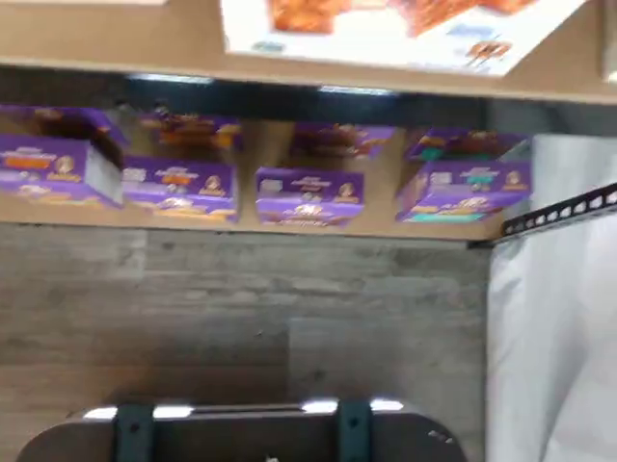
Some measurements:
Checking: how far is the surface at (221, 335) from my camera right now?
99.2 cm.
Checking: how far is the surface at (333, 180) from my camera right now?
75.5 cm.
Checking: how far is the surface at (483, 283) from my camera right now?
104.1 cm.
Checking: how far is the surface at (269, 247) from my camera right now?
101.6 cm.
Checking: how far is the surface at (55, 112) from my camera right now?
76.9 cm.
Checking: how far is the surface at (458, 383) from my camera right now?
101.7 cm.
